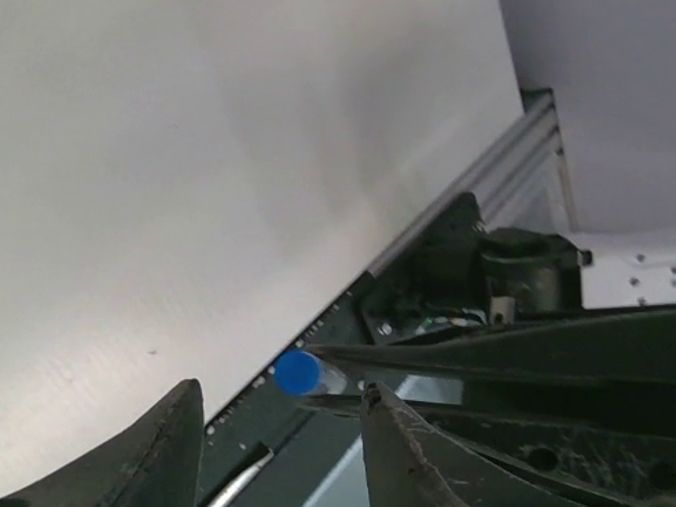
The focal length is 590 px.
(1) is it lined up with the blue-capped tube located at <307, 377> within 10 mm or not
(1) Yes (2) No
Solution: 2
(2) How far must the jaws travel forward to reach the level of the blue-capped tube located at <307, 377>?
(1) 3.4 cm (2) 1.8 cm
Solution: 2
